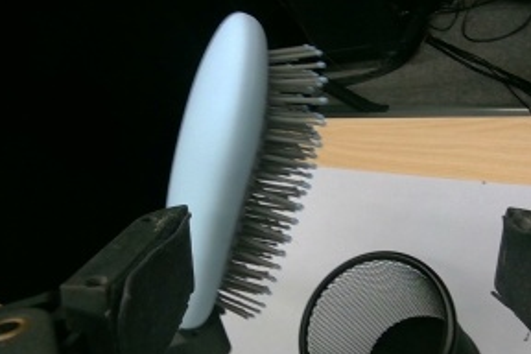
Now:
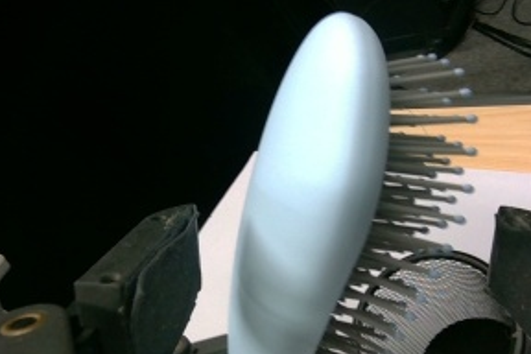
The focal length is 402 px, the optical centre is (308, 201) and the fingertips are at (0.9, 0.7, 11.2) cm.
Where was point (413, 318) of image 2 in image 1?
[361, 317]
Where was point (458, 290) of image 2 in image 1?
[401, 290]
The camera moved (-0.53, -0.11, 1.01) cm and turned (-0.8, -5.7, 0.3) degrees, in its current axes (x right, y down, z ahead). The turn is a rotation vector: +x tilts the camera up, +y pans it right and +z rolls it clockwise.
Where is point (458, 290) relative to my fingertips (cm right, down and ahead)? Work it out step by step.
Same point in image 1: (401, 290)
Lens distortion: small
With the camera's turn undone = (401, 290) rotated by (0.8, 5.7, -0.3) degrees = (444, 286)
Shift in x = 444 - 458 = -14 px
Pixels from centre = 444 - 308 = 136 px
Depth = (focal length * move right - pixels from centre * move ahead) / shift = (402 * (-0.53) - 136 * 1.01) / (-14) = (-213.06 - 137.36) / (-14) = -350.42 / (-14) = 25.0 cm
Right of the camera = (x - centre x) * depth / focal length = (458 - 308) * 25.0 / 402 = 9.3 cm
Down from the camera = (y - centre y) * depth / focal length = (290 - 201) * 25.0 / 402 = 5.5 cm
From the fingertips = (right, down, depth) - fingertips = (9.3, 5.5, 25.0) - (0.9, 0.7, 11.2) = (8.4, 4.8, 13.8) cm
If I closed now, would that point be between the fingertips? no
